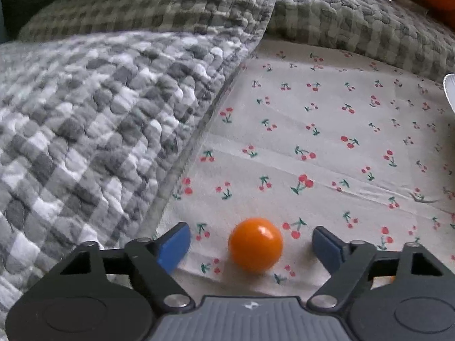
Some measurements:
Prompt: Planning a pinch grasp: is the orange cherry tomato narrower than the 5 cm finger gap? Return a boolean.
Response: true

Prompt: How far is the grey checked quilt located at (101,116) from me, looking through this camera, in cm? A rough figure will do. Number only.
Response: 14

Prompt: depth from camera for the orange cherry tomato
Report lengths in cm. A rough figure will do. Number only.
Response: 13

